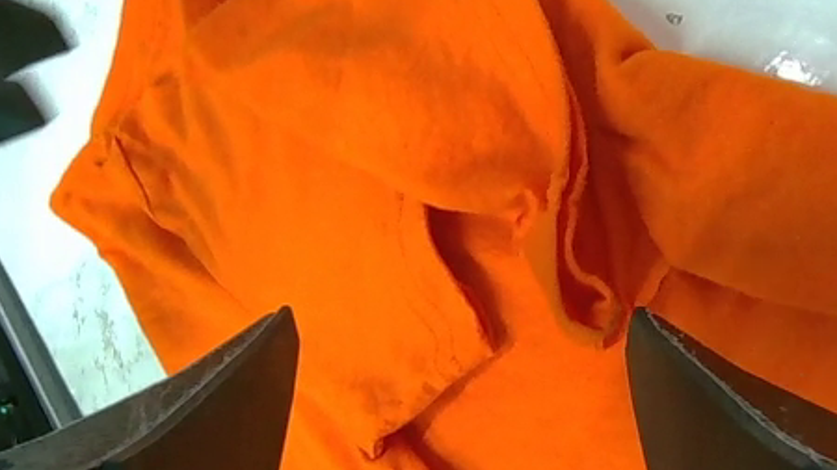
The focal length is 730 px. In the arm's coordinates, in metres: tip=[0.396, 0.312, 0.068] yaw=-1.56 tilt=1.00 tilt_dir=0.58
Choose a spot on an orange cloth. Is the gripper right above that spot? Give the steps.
Orange cloth: at (380, 125)
Going straight down, the gripper lands at: (593, 297)
Gap right in the picture ≈ -0.053 m
Gap up in the picture ≈ 0.046 m
Picture right, in the arm's axes = (cos(yaw), sin(yaw)) = (cos(-1.56), sin(-1.56)) = (0.011, -1.000)
Picture up, in the arm's axes = (-sin(yaw), cos(yaw)) = (1.000, 0.011)
Move = gap right × picture right + gap up × picture up = -0.053 × (0.011, -1.000) + 0.046 × (1.000, 0.011) = (0.045, 0.054) m
Goal = tip + move = (0.396, 0.312) + (0.045, 0.054) = (0.441, 0.366) m
Distance to move = √(0.045² + 0.054²) = 0.070 m
Lined up (within 0.02 m)? 0.070 ≥ 0.02, so no
